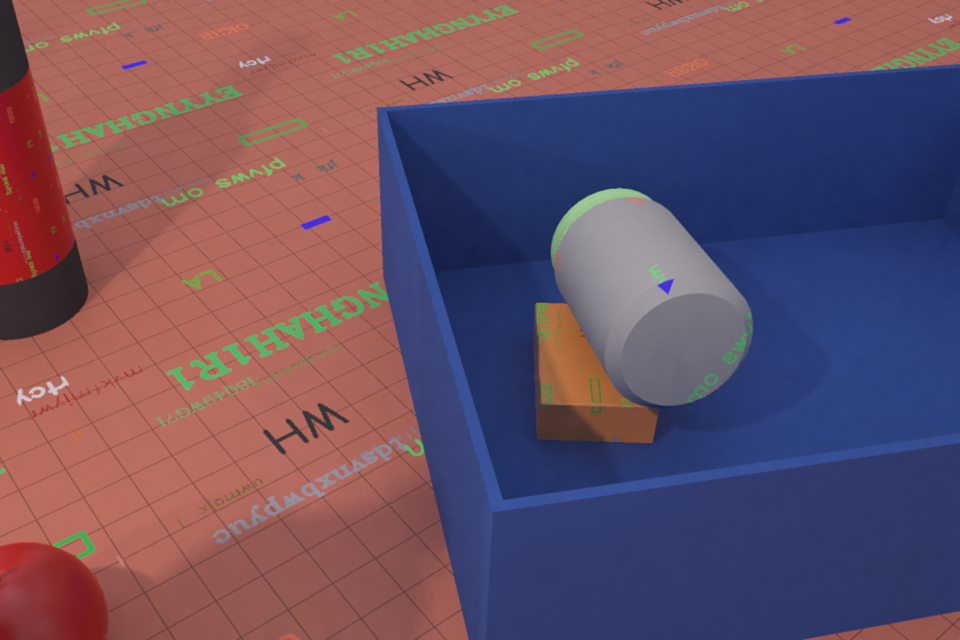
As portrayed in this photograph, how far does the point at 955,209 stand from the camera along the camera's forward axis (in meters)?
0.716

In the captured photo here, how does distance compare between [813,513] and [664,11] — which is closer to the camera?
[813,513]

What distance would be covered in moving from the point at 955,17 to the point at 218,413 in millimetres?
831

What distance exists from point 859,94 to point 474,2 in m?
0.465

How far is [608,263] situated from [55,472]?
299 mm

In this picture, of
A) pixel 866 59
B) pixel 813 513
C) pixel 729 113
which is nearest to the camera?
pixel 813 513

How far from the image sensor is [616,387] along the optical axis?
501 millimetres

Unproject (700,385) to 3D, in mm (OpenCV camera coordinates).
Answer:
(107, 32, 504)

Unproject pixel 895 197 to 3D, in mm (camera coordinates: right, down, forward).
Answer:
(284, -84, 709)

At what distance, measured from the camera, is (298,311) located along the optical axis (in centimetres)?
63.5

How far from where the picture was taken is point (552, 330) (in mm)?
580

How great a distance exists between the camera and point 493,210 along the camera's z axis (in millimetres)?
645

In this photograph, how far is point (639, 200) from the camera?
21.68 inches

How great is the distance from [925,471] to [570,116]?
301mm

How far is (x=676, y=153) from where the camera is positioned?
64.7cm

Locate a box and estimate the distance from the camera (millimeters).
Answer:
(579, 387), 545 millimeters

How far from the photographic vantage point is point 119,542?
0.497m

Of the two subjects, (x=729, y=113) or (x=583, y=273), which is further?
(x=729, y=113)
